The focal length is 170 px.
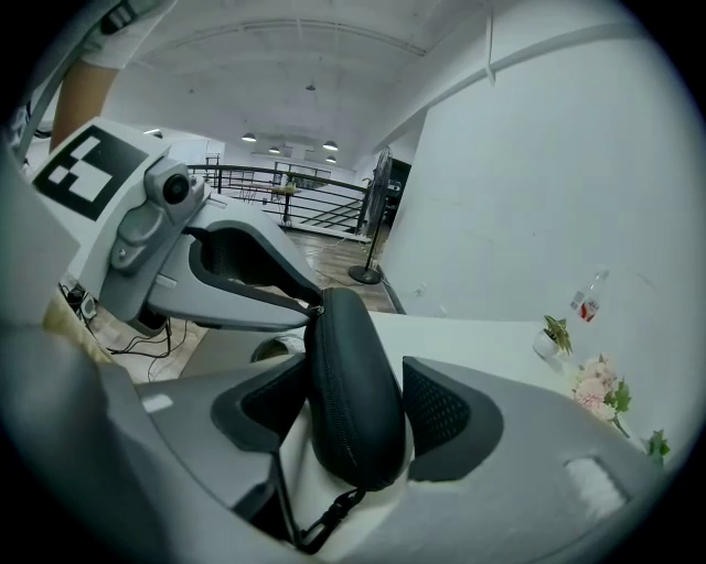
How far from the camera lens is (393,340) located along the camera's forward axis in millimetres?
200

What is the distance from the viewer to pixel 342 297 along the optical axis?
130 millimetres

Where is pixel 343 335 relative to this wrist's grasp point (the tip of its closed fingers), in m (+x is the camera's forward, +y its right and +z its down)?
(0.002, 0.000, -0.013)

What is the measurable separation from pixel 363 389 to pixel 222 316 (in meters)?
0.086

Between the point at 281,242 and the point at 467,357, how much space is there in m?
0.264

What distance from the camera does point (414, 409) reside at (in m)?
0.083

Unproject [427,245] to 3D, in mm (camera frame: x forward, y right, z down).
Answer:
(1244, 584, -248)

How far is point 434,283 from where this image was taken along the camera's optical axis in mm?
1103

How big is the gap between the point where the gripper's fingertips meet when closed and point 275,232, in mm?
103

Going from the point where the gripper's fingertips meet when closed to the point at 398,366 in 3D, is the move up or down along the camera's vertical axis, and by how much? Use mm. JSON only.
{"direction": "down", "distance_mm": 46}

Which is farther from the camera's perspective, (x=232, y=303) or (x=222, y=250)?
(x=222, y=250)

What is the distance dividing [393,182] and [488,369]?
6.060ft

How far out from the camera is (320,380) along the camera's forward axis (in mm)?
93

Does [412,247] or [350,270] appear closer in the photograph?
[412,247]

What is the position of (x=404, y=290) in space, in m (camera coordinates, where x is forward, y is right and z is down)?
(1.495, 0.468, 0.126)

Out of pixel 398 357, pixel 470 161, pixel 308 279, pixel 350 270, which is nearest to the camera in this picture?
pixel 308 279

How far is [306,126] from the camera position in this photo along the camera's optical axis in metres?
3.266

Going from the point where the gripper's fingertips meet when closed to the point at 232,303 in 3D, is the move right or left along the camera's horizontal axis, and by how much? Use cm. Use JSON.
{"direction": "left", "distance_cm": 5.7}

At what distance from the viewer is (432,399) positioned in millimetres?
70

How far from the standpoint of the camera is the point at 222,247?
0.106 meters

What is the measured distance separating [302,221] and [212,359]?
3.504m

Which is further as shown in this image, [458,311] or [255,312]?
[458,311]

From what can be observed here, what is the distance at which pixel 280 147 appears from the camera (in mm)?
3670

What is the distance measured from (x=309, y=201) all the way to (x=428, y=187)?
254.0 cm

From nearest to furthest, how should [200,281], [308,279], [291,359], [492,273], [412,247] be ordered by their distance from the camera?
[200,281] → [291,359] → [308,279] → [492,273] → [412,247]

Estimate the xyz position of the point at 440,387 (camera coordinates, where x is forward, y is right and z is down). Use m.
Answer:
(0.067, 0.042, 0.053)

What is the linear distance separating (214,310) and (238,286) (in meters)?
0.019
